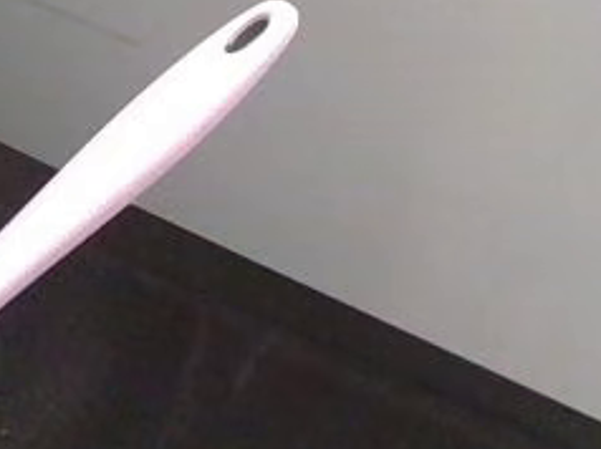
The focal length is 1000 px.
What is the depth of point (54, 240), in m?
0.19
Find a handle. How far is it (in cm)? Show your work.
Location: (167, 119)
Edge pixels: (21, 210), (62, 258)
Span in pixels = √((62 − 21)² + (258 − 210)²) = 63 px
Actual span ≈ 1.3 cm
Depth = focal length × actual span / span in pixels = 1000 × 1.3 / 63 = 20.6 cm
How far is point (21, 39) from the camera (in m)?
0.78
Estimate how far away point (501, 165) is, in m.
0.71
